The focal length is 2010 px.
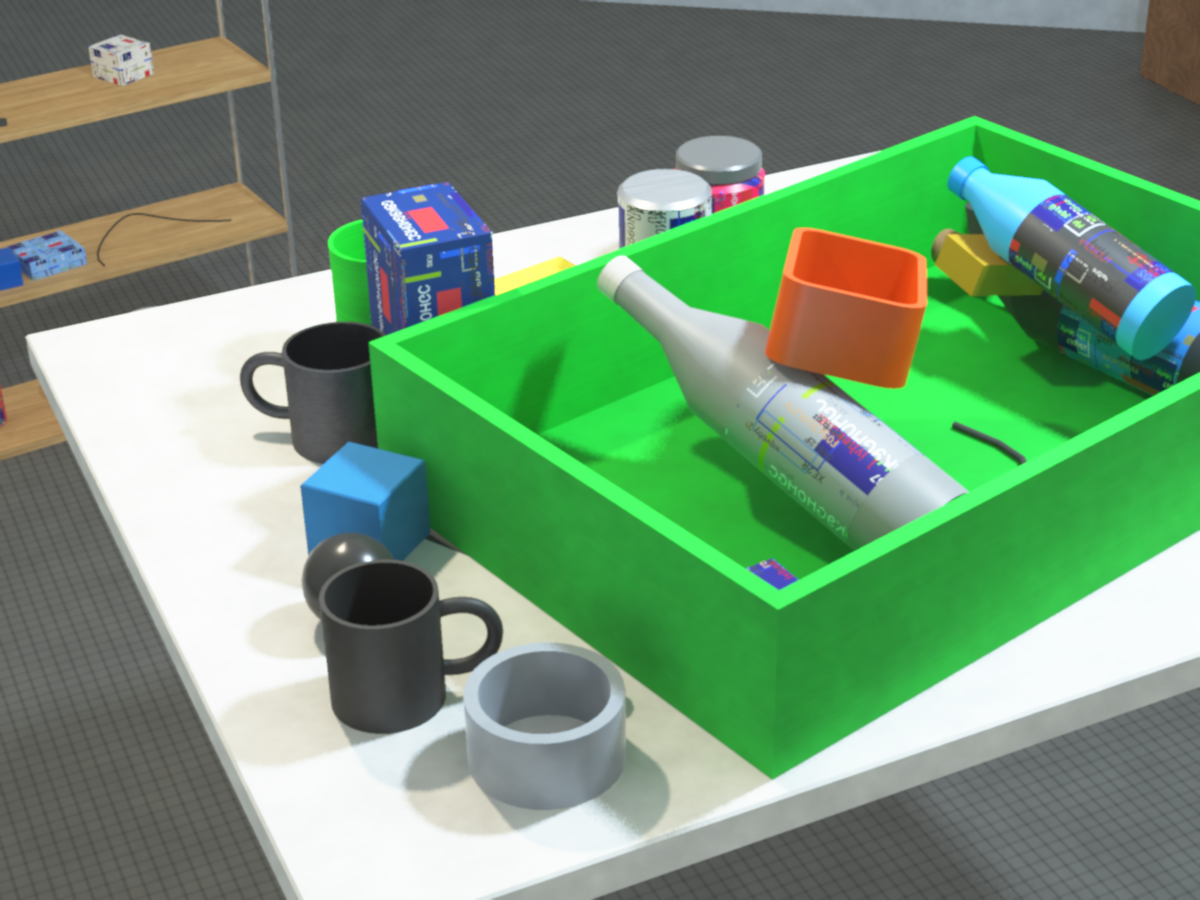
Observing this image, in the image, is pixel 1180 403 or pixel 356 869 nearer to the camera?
pixel 356 869

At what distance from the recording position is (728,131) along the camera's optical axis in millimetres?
3887

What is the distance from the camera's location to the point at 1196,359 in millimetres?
1434

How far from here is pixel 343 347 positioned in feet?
4.865

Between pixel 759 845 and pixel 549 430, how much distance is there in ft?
2.822

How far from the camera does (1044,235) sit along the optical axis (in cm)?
144.2

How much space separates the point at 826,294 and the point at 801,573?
18.3 cm

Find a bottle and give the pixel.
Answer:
(1077,258)

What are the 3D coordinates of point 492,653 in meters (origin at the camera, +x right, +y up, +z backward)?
(-0.064, -0.122, -1.207)

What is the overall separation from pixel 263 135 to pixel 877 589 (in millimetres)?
2973

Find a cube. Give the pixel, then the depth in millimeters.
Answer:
(368, 499), 1299 millimeters

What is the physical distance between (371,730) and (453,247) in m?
0.363

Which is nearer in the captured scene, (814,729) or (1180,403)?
(814,729)

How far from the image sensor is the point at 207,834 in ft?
7.274

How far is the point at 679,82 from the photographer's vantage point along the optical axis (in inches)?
161.88

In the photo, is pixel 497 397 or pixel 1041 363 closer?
pixel 497 397

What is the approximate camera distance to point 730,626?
112.8cm

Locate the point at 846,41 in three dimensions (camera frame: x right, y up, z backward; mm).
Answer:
(526, 872, -4296)

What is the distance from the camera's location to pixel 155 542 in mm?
1369
